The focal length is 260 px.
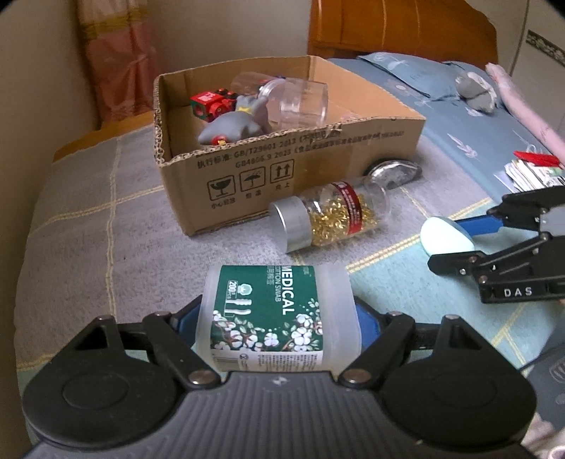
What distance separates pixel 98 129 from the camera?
2.212ft

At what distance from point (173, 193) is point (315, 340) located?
0.13m

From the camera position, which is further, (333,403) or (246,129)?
(246,129)

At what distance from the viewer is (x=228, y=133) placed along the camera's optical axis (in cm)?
21.8

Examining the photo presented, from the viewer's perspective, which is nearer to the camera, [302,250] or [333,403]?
[333,403]

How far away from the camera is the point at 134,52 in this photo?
0.57 m

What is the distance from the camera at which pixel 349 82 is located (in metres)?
0.30

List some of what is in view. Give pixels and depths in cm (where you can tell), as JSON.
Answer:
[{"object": "box", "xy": [283, 170], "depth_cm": 19.8}, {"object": "red block", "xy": [208, 104], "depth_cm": 28.5}, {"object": "ball", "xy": [445, 237], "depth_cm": 19.5}, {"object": "clear jar", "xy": [300, 102]}, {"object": "grey toy", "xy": [232, 125], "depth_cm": 22.0}, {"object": "swab tub", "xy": [278, 314], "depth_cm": 12.4}]

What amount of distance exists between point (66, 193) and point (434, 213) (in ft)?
1.40

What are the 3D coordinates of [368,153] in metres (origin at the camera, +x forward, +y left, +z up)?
(0.223, -0.082, 0.076)

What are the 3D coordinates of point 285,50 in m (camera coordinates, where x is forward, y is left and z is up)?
(1.041, -0.030, 0.904)

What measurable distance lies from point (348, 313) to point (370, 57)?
3.991 feet

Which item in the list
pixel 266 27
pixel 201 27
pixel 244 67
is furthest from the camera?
pixel 266 27

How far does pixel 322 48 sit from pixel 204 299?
118.9 centimetres

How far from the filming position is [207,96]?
29.2 cm

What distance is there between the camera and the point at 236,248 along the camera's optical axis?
20.9 cm

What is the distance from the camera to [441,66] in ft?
3.06

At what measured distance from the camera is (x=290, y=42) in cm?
101.1
